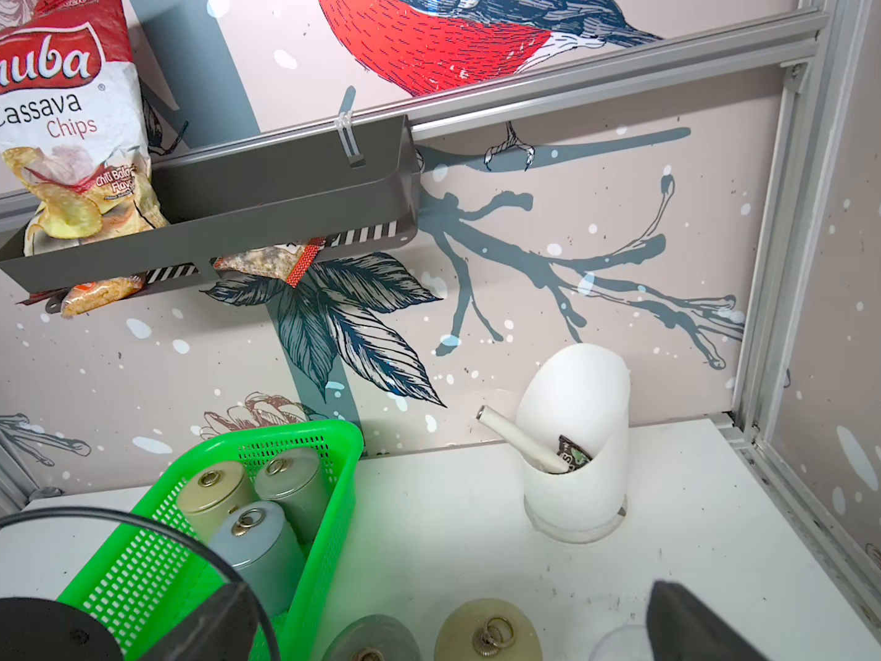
Q1. Looking from the camera, where would a wedge on the olive canister at x=290, y=482 stop it from drifting sideways into the tea canister at x=488, y=641, right or left?
A1. right

Q2. If you trim the photo inward from its right edge, which gets cut off first, the grey canister at x=253, y=541 or the tea canister at x=488, y=641?
A2. the tea canister

Q3. If the olive canister at x=290, y=482 and the tea canister at x=488, y=641 were towed in a line straight toward the camera, would the tea canister at x=488, y=641 be in front?
A3. yes

Q4. Relative to the gripper, which way, left or right in the camera view, is the olive canister at x=290, y=482's sideways misalignment?
A4. left

Q5. If I flick the grey canister at x=253, y=541 sideways toward whichever left-or-right border of the image is closest, does it go left or right?
A5. left

Q6. A helper must lay a rope straight from the camera to one object. Which requires the shortest rope, the tea canister at x=488, y=641 or the olive canister at x=290, y=482?
A6. the tea canister

